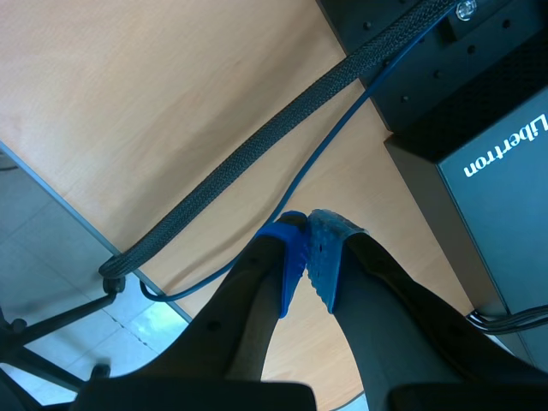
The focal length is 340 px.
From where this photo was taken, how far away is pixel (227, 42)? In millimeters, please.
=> Roughly 232 millimetres.
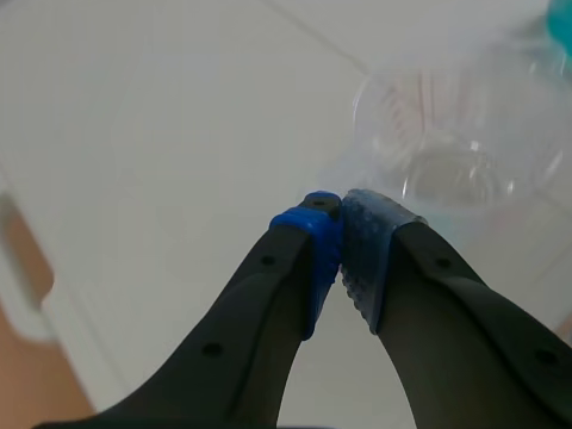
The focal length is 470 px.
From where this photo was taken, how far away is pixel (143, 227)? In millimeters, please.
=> Roughly 325 millimetres.
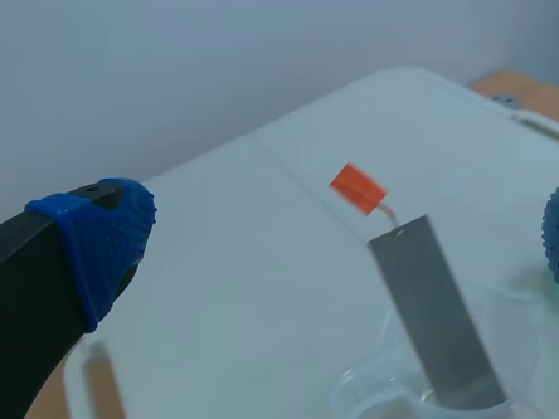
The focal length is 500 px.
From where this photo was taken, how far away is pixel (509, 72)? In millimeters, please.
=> Roughly 1022 millimetres.
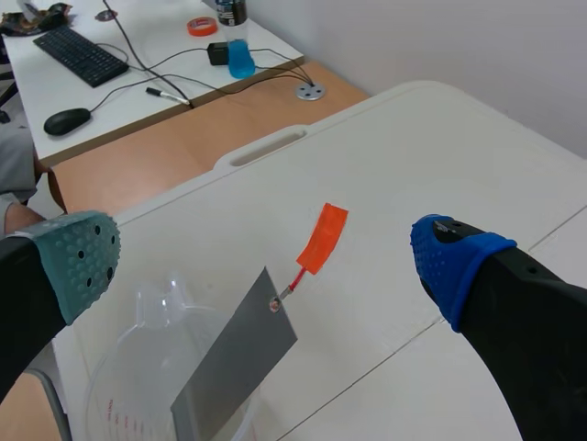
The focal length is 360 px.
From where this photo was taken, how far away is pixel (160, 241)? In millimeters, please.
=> Roughly 357 millimetres.
